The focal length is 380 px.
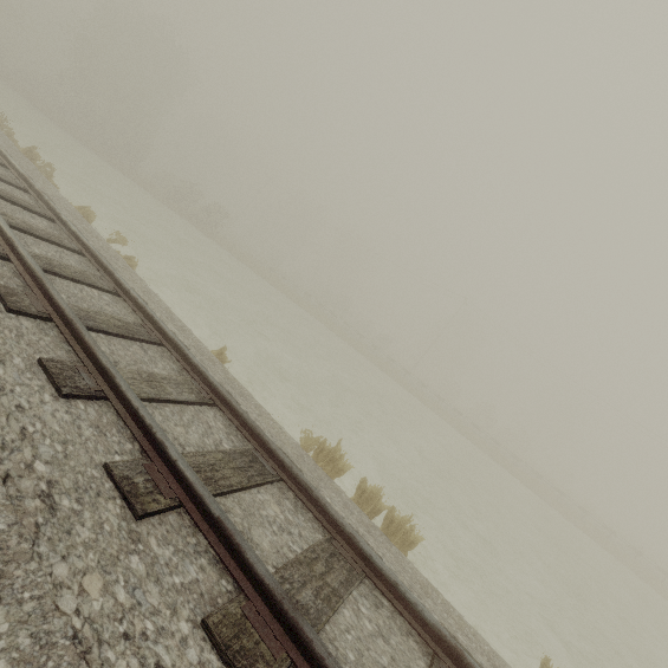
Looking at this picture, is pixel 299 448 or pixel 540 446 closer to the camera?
pixel 299 448

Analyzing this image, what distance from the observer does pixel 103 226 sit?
15.8m

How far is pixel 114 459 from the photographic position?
3231 millimetres

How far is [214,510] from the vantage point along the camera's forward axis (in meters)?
3.08

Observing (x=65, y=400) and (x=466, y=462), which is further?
(x=466, y=462)

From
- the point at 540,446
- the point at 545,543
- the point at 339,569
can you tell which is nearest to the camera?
the point at 339,569

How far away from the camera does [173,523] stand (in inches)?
119

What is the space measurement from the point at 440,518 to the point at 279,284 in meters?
29.3

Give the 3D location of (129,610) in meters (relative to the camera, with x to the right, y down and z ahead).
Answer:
(-1.21, 1.65, 2.30)

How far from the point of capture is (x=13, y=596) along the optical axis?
83.5 inches

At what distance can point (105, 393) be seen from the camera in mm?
3828

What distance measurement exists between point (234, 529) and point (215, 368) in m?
4.21

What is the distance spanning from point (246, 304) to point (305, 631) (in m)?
19.6

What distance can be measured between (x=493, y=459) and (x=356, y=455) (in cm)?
2183

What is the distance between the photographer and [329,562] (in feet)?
12.2

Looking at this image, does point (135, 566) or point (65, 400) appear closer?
point (135, 566)

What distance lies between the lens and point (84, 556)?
2454 mm

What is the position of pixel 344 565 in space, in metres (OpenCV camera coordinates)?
(0.12, 2.36, 3.82)

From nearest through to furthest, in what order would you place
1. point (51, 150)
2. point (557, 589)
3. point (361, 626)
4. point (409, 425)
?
point (361, 626)
point (557, 589)
point (409, 425)
point (51, 150)

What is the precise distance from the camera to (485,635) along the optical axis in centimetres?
707

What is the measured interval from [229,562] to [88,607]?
3.09ft
